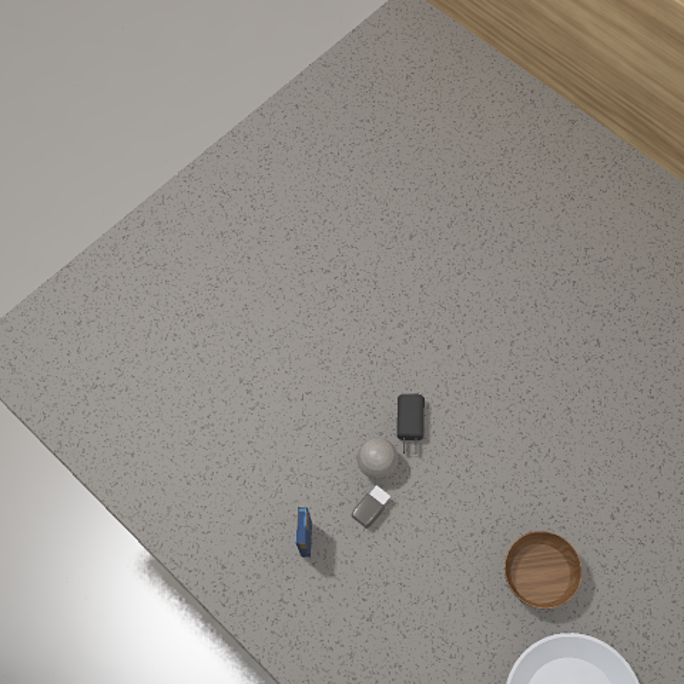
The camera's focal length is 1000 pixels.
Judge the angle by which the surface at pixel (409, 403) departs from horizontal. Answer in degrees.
Approx. 2°
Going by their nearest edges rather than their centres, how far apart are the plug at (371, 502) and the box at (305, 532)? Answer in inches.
Approx. 1.6 in
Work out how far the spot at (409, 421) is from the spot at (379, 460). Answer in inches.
Approx. 2.5 in
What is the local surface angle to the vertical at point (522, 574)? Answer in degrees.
Approx. 90°
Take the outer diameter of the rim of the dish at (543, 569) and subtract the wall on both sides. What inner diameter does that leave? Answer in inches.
Approx. 2.9 in
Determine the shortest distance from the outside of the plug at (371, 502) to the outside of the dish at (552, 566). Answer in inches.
Approx. 5.2 in
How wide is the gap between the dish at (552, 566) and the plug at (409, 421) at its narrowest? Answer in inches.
Approx. 5.5 in
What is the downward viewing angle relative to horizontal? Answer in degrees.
Approx. 65°
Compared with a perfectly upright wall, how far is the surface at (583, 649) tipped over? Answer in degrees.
Approx. 49°
